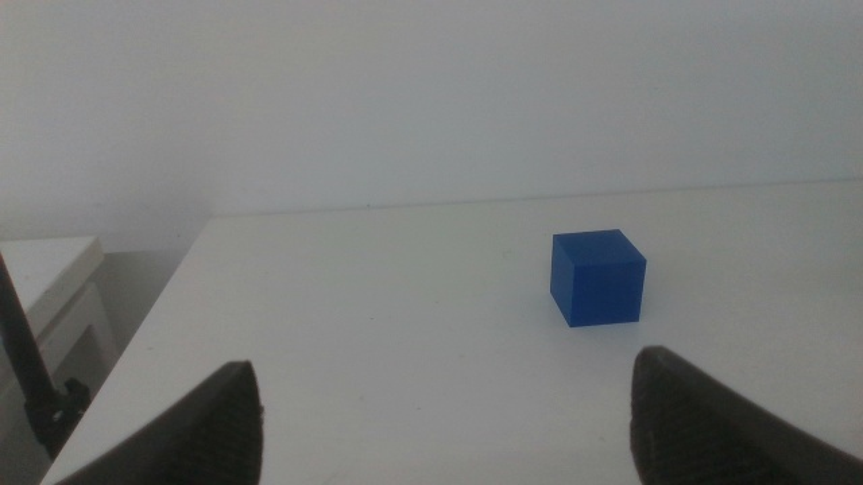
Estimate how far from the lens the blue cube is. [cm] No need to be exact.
42 centimetres.

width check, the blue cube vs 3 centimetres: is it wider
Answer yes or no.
Yes.

